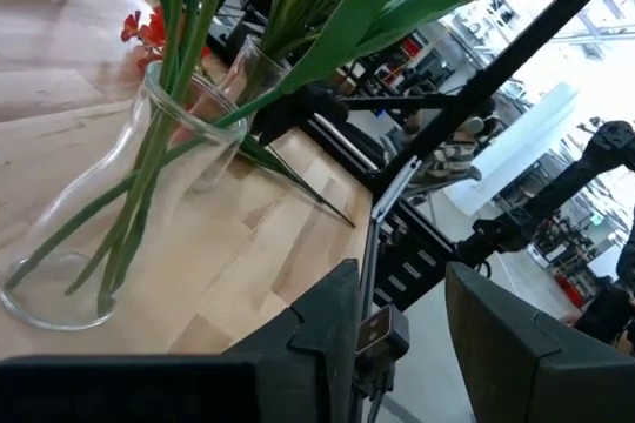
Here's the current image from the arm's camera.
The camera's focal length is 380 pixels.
**Question:** To aim at the vase at (60, 303), where should the TCP go, across and up or down in centimetres? Roughly is fine.
**Answer:** The offset is 17 centimetres left and 6 centimetres down.

**Question:** Tell me the distance from the viewpoint to the vase at (60, 303). Give it in centimetres. Roughly is fine.
**Answer:** Maybe 20 centimetres.

